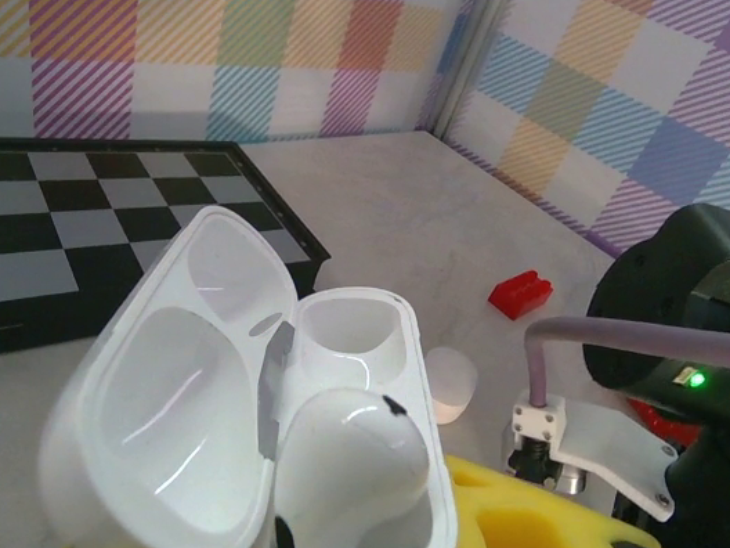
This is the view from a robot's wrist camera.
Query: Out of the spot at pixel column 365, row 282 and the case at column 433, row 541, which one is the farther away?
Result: spot at pixel column 365, row 282
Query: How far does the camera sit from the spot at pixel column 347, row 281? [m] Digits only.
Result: 0.47
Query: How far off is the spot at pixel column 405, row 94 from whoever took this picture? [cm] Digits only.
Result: 82
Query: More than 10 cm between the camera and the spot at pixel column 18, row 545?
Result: Yes.
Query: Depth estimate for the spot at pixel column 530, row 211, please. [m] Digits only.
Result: 0.73
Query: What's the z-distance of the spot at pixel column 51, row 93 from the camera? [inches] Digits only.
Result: 18
